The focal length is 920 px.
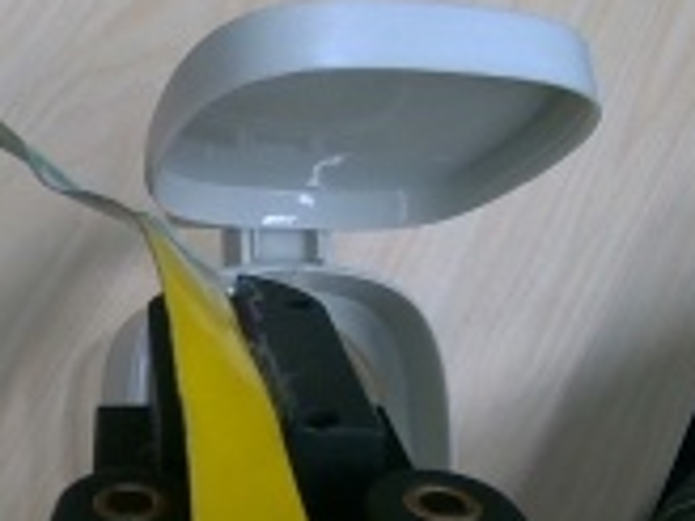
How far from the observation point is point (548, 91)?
0.533ft

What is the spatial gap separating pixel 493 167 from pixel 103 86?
0.165m

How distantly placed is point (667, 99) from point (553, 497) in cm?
16.5

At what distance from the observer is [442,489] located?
3.05 inches

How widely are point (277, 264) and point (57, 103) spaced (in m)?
0.135

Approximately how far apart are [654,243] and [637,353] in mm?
44

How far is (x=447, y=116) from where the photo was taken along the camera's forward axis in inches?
6.83

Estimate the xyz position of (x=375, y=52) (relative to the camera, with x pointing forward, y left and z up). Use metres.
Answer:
(0.138, -0.003, 0.030)

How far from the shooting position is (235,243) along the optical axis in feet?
0.682

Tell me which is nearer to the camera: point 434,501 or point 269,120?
point 434,501

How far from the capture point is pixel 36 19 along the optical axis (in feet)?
0.997

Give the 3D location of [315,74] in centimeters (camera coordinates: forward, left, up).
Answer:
(13.9, 0.5, 2.7)

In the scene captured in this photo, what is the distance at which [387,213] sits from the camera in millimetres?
211

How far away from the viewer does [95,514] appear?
0.070 metres

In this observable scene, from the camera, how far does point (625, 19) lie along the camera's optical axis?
0.399 metres

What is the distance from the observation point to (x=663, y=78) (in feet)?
1.311

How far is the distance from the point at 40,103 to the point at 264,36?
0.607ft

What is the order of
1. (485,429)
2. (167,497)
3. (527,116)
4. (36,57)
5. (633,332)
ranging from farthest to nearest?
(633,332) > (485,429) > (36,57) > (527,116) > (167,497)

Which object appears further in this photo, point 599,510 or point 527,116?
point 599,510

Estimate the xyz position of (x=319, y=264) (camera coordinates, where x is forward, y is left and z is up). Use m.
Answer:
(0.212, 0.007, -0.001)

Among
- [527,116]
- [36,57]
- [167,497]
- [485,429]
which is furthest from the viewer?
[485,429]

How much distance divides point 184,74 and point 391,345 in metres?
0.098

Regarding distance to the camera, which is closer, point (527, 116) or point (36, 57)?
point (527, 116)
